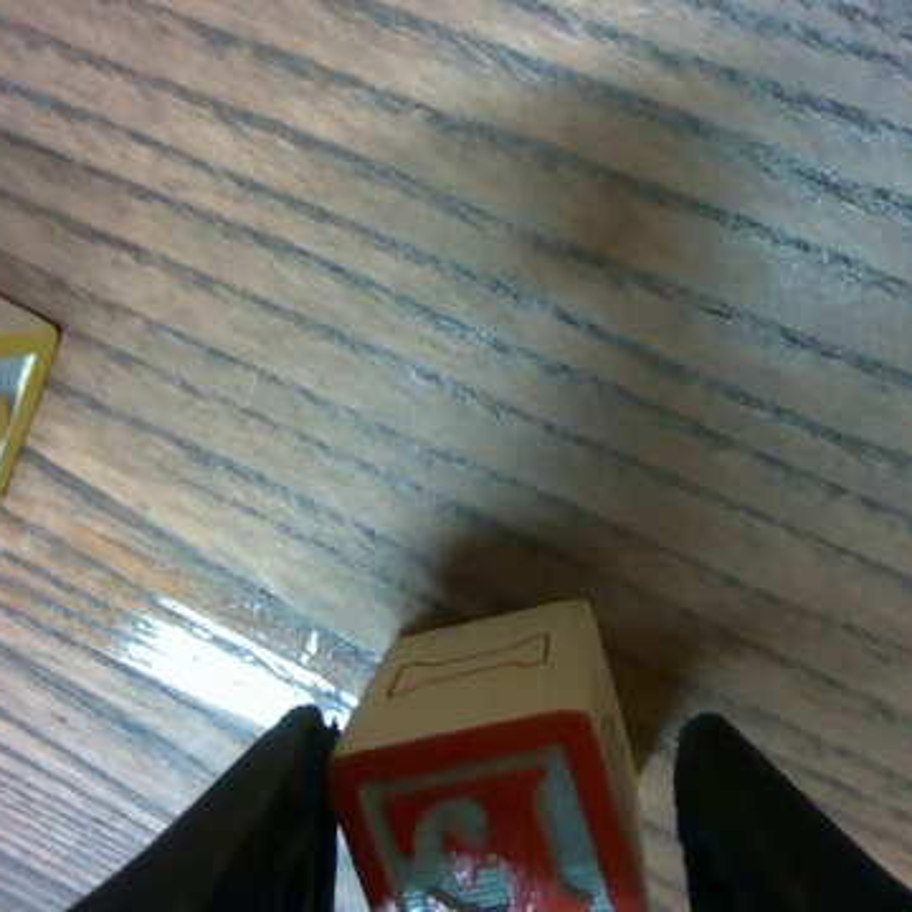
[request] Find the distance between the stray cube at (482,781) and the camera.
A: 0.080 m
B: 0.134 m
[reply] A
